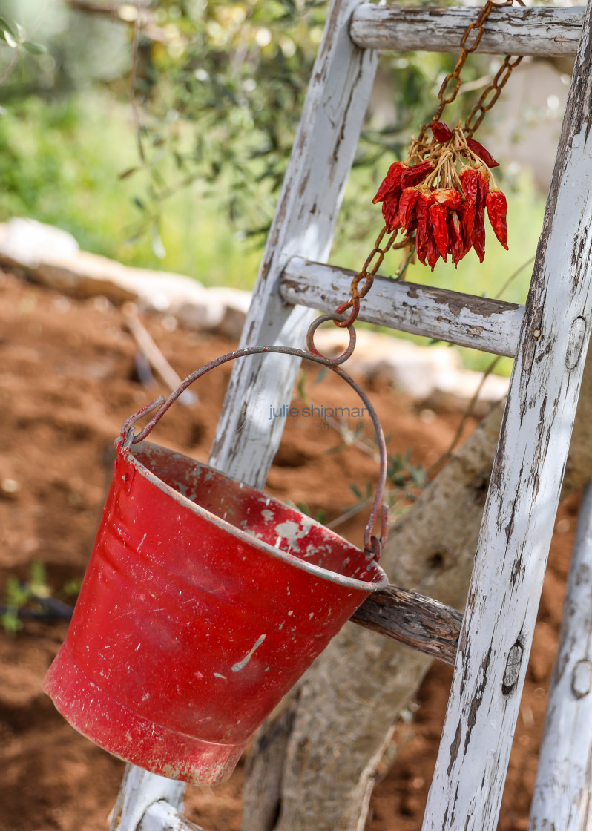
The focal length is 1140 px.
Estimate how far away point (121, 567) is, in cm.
105.8
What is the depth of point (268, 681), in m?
1.063
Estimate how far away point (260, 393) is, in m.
1.263
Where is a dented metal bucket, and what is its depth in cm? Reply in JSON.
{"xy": [197, 613], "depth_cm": 102.3}
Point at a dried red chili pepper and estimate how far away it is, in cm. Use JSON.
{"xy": [422, 226], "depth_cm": 103.9}
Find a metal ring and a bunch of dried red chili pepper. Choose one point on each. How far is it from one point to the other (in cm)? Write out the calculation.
Metal ring: at (323, 320), depth ≈ 111.3 cm
Bunch of dried red chili pepper: at (444, 196), depth ≈ 102.7 cm
Gap across the image ≈ 15.0 cm
Depth gap = 111.3 - 102.7 = 8.6 cm
Distance = √(gap across the image² + depth gap²) = √(15.0² + 8.6²) = 17.3 cm
